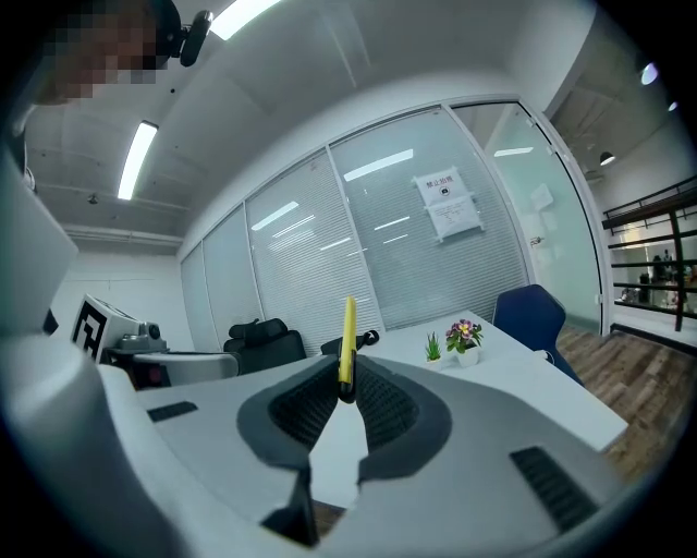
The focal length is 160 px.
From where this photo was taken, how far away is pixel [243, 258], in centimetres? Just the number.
155.6
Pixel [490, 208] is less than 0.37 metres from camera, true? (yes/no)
No
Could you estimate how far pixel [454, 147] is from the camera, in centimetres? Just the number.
89.4
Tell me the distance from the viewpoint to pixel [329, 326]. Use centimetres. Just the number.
122.8
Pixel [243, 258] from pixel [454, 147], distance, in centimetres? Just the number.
213.5
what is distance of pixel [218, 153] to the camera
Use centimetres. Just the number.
171.2
